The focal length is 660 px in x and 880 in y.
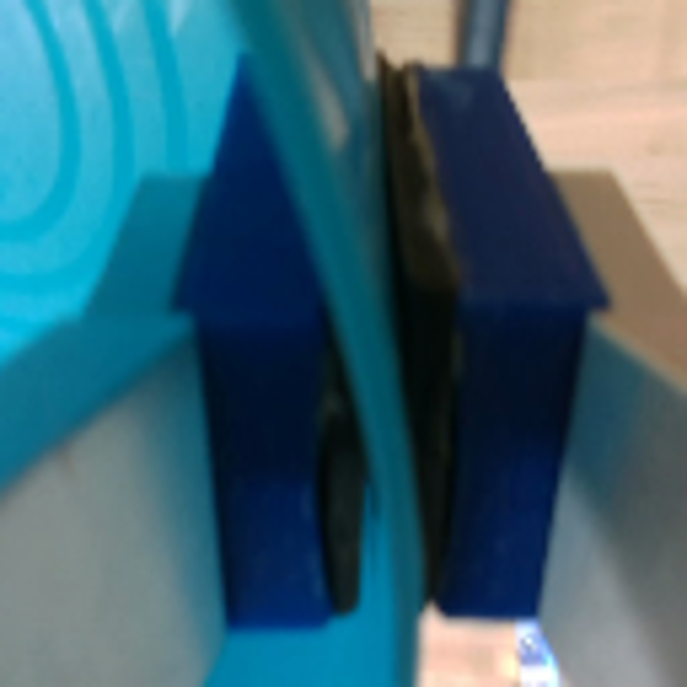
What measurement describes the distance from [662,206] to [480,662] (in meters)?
0.380

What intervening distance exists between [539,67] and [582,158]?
55 mm

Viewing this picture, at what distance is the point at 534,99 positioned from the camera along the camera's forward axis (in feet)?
1.377

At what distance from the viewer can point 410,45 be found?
1.367 feet

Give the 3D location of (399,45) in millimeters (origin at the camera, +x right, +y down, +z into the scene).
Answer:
(35, -139, 418)

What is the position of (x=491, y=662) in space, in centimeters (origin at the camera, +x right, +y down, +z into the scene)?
(14.4, 23.6, 65.6)

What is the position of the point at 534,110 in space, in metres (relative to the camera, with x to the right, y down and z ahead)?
(0.120, -0.110, 0.423)

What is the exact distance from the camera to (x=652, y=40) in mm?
399

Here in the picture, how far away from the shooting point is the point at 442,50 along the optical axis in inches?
16.36

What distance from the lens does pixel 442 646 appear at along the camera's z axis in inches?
25.67

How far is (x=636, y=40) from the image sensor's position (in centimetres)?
40.0

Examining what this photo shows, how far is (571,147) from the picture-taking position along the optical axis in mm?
431

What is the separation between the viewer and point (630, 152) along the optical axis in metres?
0.429

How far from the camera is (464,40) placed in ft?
1.332
